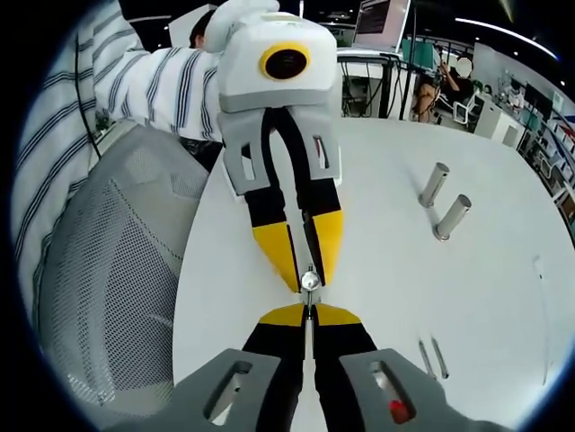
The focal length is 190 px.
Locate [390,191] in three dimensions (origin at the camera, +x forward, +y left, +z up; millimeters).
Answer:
(245, -129, 41)

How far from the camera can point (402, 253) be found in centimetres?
18.8

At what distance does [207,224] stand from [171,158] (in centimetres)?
13.3

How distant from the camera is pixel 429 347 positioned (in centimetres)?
12.1

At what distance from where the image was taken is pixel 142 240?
7.30 inches

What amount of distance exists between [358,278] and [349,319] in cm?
9.7

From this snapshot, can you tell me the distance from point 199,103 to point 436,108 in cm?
235.4

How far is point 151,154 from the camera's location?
0.691ft

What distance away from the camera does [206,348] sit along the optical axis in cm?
14.0

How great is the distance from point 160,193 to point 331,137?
0.810 feet

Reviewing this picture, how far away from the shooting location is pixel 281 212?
112 millimetres

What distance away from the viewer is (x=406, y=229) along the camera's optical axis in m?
0.205

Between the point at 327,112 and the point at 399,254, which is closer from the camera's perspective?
the point at 327,112

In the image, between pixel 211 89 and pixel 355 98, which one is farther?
pixel 355 98

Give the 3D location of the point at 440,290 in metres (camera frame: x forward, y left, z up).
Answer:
(0.155, -0.153, -0.076)

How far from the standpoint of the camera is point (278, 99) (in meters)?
0.106

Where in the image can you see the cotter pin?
[307, 302]

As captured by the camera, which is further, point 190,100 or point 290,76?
point 190,100
